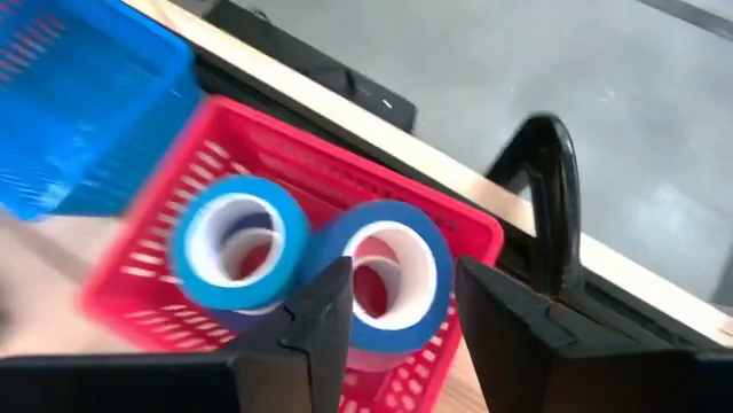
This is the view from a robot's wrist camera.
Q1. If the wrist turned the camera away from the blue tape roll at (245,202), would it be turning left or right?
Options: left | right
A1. right

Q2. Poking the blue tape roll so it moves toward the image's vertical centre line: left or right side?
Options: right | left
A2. left

